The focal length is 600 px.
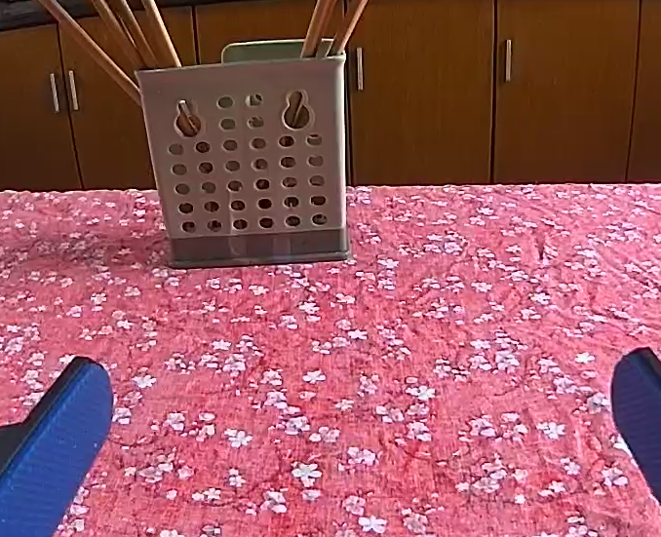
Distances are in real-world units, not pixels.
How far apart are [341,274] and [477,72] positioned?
3.955 feet

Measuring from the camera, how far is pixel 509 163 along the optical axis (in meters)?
1.569

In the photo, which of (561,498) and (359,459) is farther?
(359,459)

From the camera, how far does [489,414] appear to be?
0.281 m

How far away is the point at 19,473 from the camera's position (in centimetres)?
8.0

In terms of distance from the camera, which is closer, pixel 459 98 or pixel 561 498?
pixel 561 498

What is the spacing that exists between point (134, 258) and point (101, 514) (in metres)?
0.239

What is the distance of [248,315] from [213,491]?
0.139 metres

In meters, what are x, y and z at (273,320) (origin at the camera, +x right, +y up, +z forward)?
(-0.034, -0.031, 0.363)

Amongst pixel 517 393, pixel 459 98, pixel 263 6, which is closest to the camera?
pixel 517 393

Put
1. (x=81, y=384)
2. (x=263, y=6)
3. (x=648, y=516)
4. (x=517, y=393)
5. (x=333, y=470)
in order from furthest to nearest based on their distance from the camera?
(x=263, y=6) → (x=517, y=393) → (x=333, y=470) → (x=648, y=516) → (x=81, y=384)

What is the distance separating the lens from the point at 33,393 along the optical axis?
0.303m

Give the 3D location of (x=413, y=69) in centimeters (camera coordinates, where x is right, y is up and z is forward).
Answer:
(20.8, 49.6, 144.1)

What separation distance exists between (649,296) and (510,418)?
0.503 ft

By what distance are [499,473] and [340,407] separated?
8.5cm

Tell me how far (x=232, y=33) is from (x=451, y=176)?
0.692m

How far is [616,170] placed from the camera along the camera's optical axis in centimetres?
157.6

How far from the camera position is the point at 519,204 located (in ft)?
1.601

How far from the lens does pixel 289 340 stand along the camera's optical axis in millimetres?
345

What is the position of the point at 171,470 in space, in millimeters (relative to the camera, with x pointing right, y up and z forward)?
(-73, -93, 259)

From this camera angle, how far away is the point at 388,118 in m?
1.508

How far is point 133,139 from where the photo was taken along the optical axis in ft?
5.020
